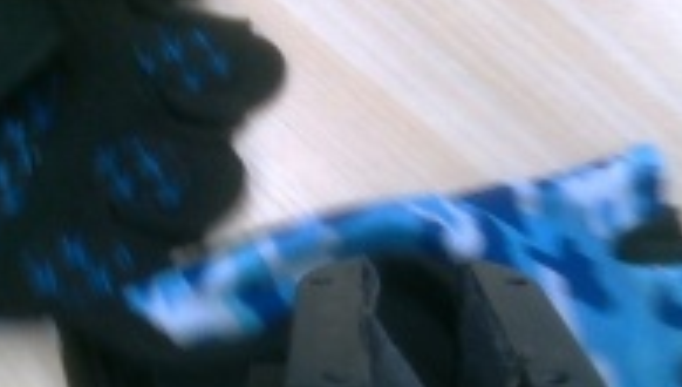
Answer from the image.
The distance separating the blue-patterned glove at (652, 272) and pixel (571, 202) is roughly 0.019 metres.
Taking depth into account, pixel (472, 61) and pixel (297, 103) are 0.037 metres apart.
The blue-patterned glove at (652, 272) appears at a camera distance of 0.133 metres.
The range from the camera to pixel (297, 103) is 0.157 metres.
